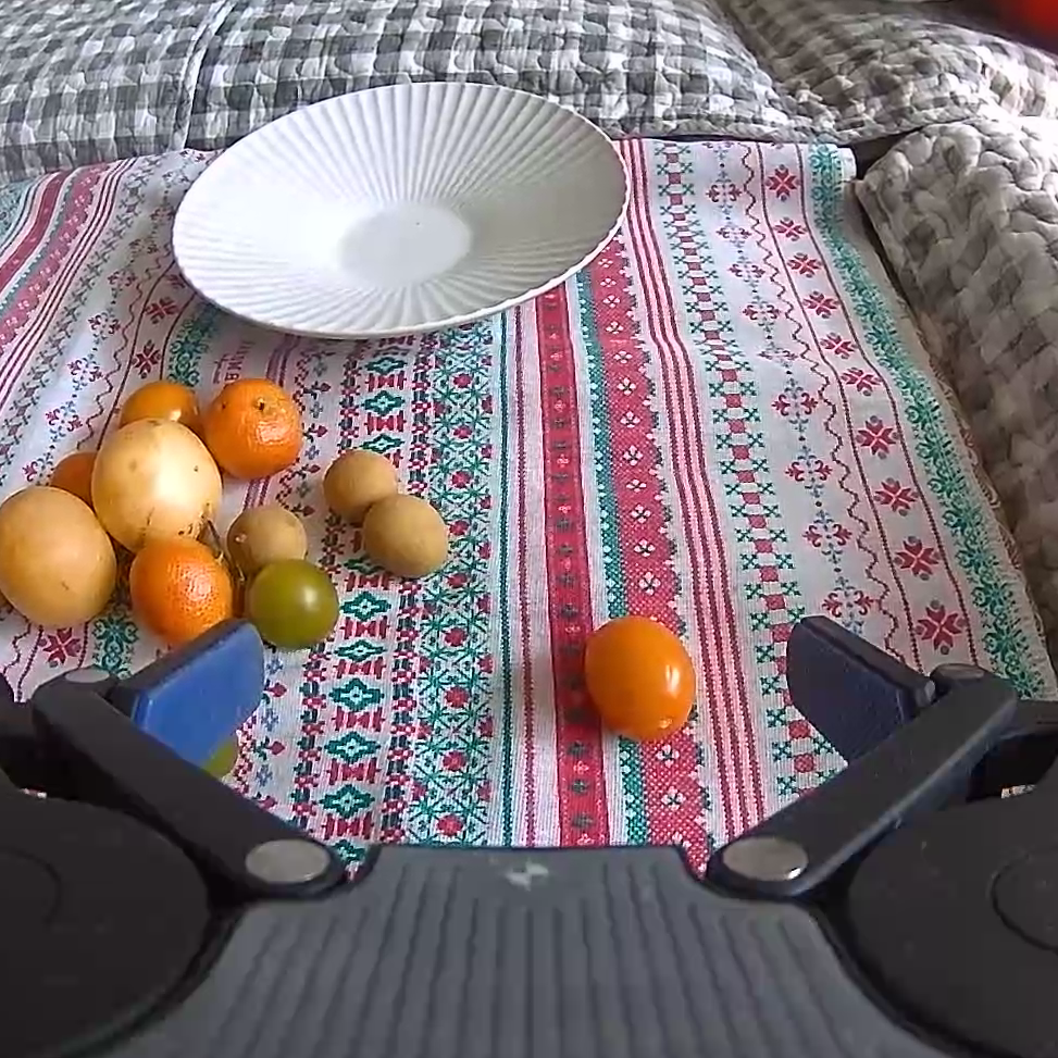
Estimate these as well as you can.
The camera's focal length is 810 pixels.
What should the robot do to move the orange tomato @ (636, 661) to where the white ribbed plate @ (388, 210) is? Give the distances along the camera's left/right, up/down and forward/back.
[a] right: 0.10 metres, then down: 0.18 metres, then forward: 0.18 metres
[b] right: 0.10 metres, then up: 0.18 metres, then forward: 0.18 metres
[c] left: 0.10 metres, then down: 0.18 metres, then forward: 0.18 metres
[d] left: 0.10 metres, then up: 0.18 metres, then forward: 0.18 metres
d
Toward the orange tomato @ (636, 661) in the image: is the patterned cloth @ (714, 436) moved up or down?
[a] up
[b] down
b
With respect to the orange tomato @ (636, 661), is the small brown kiwi-like fruit @ (400, 530) on the right or the left as seen in the photo?
[a] left
[b] right
a
